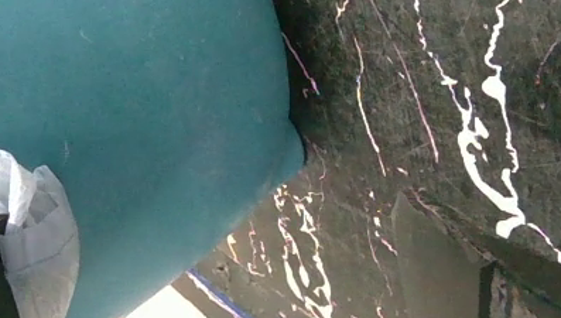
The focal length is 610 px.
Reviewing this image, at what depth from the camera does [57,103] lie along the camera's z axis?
0.153m

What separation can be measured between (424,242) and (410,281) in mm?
15

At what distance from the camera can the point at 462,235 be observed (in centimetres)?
11.1

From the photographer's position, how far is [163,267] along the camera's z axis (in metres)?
0.194

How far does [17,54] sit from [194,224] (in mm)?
78

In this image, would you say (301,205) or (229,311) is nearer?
(301,205)

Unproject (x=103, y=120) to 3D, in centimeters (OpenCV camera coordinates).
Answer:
(-4.8, -1.0, 16.2)

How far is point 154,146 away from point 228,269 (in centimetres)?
27.7

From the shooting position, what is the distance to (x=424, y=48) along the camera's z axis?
0.178m

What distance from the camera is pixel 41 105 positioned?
151mm

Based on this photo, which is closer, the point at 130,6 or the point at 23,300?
the point at 23,300

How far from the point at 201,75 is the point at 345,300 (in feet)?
0.542

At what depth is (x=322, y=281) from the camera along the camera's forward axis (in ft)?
1.042

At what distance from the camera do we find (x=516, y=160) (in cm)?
17.2

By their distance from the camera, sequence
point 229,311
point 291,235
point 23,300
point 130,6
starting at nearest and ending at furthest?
point 23,300 < point 130,6 < point 291,235 < point 229,311

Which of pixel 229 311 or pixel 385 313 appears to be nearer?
pixel 385 313

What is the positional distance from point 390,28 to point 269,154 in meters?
0.064

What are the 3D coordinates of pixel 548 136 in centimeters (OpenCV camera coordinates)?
(6.8, -0.6, 15.9)

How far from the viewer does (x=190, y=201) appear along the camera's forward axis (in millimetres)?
191

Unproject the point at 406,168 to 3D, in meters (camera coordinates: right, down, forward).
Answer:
(0.043, 0.003, 0.214)

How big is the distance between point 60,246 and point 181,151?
55 mm

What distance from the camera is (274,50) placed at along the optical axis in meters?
0.212

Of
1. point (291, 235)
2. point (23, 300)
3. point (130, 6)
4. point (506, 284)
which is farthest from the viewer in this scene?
point (291, 235)
